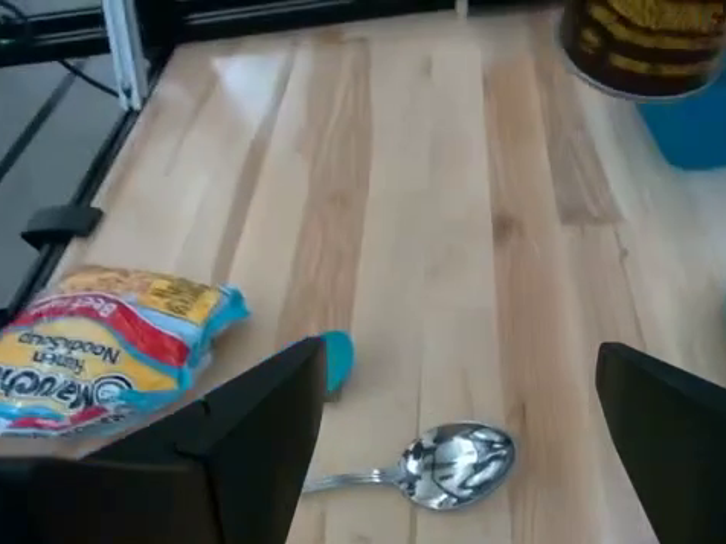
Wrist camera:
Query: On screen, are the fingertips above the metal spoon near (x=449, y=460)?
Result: yes
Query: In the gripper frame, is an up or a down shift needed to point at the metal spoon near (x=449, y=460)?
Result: down
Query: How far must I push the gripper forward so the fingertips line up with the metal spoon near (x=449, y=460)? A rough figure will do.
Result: approximately 3 in
